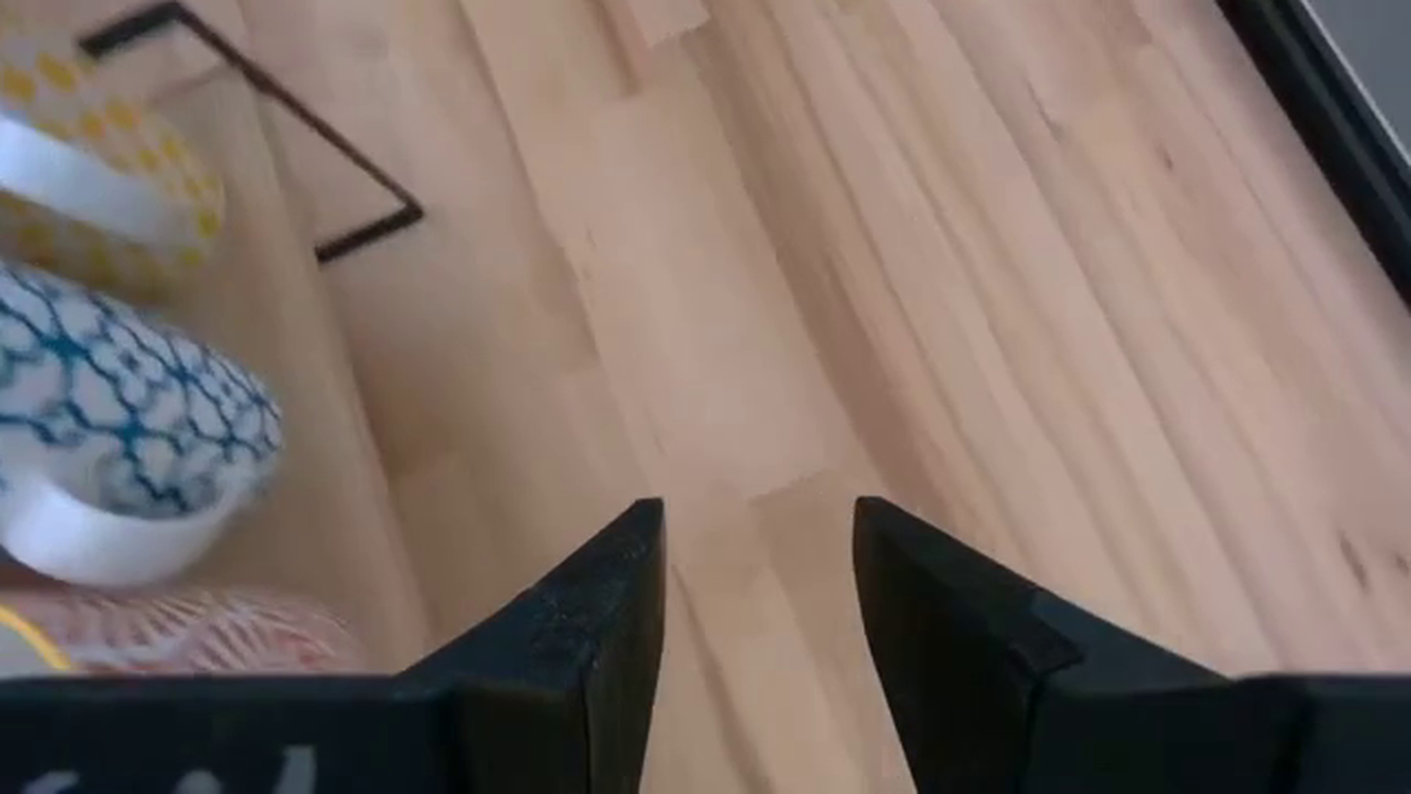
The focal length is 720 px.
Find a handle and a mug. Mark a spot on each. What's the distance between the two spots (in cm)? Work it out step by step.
Handle: pixel (56, 175), depth ≈ 17.8 cm
Mug: pixel (139, 422), depth ≈ 18.5 cm
Difference in the image plane ≈ 6.4 cm
Depth difference = 18.5 - 17.8 = 0.7 cm
Straight-line distance = √(difference in the image plane² + depth difference²) = √(6.4² + 0.7²) = 6.4 cm
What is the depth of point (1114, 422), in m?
0.368
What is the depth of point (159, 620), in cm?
16.6
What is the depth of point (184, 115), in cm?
28.0
